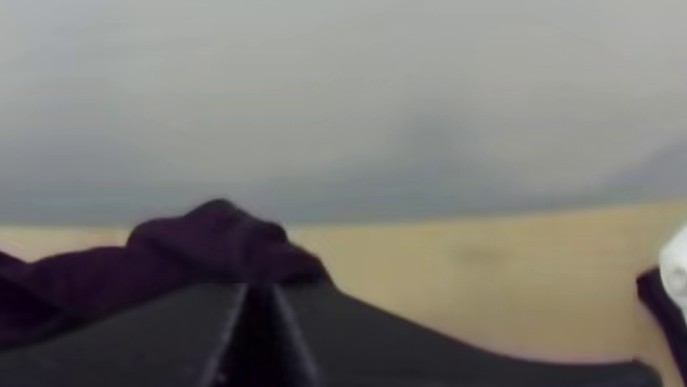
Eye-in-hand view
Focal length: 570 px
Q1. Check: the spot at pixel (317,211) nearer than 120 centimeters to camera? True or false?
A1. True

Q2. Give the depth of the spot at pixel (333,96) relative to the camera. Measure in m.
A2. Approx. 0.509 meters

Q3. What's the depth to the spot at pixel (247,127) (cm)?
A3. Approx. 53.3 centimeters

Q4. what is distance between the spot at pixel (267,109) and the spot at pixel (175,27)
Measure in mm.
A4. Approx. 115 millimeters

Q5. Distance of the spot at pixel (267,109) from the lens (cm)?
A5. Approx. 52.0 centimeters

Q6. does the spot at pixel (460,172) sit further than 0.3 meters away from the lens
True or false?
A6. True

